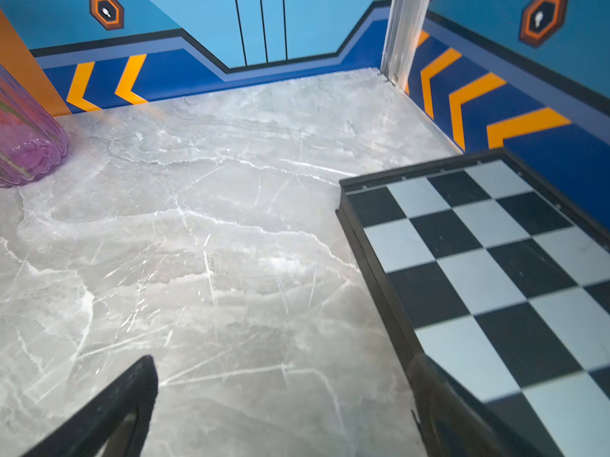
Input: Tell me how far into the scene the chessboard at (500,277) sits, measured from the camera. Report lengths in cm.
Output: Approximately 17.2 cm.
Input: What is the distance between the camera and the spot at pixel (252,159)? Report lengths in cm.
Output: Approximately 30.5 cm.
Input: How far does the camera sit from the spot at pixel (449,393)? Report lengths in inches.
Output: Approximately 3.1 in.
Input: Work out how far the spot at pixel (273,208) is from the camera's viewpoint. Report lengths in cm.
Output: Approximately 25.8 cm.
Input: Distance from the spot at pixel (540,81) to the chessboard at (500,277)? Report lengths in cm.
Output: Approximately 22.6 cm.
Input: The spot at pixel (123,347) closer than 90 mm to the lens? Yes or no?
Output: No.
